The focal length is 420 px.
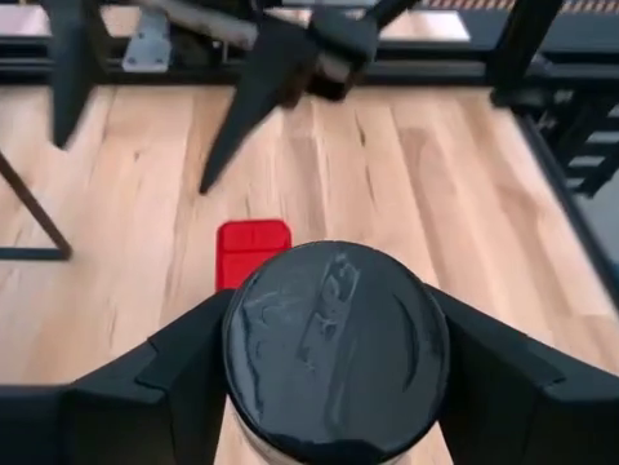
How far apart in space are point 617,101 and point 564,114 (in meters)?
0.06

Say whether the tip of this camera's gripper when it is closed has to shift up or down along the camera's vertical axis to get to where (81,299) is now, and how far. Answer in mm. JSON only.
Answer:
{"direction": "down", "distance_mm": 32}

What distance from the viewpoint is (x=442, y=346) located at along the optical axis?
0.259 feet

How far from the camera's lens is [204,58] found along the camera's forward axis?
474mm

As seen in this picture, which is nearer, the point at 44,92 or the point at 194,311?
the point at 194,311

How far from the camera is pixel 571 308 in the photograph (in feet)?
1.13

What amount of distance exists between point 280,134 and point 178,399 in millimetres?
402

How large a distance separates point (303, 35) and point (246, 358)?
0.15m

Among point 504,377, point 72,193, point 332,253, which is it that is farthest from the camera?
point 72,193

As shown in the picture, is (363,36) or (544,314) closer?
(363,36)

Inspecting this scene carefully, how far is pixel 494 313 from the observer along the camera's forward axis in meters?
0.34

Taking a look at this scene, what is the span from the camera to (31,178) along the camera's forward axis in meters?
0.38

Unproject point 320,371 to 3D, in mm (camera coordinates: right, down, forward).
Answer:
(2, 25, 75)

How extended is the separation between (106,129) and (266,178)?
183mm

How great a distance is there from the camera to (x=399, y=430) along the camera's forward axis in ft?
0.23

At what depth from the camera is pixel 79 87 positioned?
0.18 m

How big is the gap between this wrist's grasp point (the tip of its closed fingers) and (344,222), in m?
0.27

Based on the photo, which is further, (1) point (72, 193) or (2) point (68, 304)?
(1) point (72, 193)

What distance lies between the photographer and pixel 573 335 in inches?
13.03

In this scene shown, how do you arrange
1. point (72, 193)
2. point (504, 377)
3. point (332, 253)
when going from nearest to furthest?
1. point (504, 377)
2. point (332, 253)
3. point (72, 193)

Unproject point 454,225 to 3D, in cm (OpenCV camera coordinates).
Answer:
(13.2, -0.6, 38.9)

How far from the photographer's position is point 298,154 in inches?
16.88

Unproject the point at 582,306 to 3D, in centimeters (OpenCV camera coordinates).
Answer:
(22.0, 6.0, 34.7)

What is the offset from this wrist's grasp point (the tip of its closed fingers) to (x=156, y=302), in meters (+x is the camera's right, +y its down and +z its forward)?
(-0.124, 0.035, 0.209)

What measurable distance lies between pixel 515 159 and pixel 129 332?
0.41m

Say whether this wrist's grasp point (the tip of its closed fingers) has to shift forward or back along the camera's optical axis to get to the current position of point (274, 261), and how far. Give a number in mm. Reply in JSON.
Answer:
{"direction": "back", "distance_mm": 24}

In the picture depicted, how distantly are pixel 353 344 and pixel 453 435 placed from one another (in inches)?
1.13
